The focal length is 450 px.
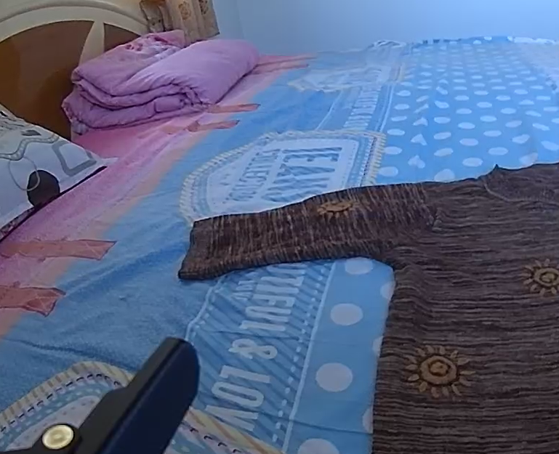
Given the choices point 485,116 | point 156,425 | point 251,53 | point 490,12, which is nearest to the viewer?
point 156,425

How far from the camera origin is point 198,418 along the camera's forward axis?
34.0cm

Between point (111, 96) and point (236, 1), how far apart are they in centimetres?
154.8

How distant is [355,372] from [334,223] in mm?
222

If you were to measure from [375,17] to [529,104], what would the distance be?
1.713m

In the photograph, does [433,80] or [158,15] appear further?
[158,15]

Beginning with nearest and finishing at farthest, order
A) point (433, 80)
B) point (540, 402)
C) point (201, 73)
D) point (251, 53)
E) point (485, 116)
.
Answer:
point (540, 402) → point (485, 116) → point (433, 80) → point (201, 73) → point (251, 53)

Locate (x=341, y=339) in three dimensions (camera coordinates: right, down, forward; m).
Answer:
(0.052, 0.100, 0.381)

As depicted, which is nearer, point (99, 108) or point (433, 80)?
point (433, 80)

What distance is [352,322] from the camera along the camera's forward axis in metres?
0.395

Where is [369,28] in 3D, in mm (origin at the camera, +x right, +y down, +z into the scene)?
(459, -1096, 2245)

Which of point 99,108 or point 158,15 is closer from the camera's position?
point 99,108

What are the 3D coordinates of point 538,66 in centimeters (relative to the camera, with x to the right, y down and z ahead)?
(67.0, -43.5, 98.0)

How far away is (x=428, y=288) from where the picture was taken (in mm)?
407

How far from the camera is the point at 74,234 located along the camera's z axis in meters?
0.659

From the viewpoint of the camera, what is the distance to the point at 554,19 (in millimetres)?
1867

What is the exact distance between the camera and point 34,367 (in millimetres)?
413

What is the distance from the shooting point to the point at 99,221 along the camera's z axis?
67.8 centimetres

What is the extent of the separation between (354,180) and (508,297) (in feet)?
1.030

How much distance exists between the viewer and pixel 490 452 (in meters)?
0.253

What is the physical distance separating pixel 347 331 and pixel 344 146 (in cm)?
41.6

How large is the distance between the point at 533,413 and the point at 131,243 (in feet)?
1.706

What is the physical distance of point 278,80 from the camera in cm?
127.5
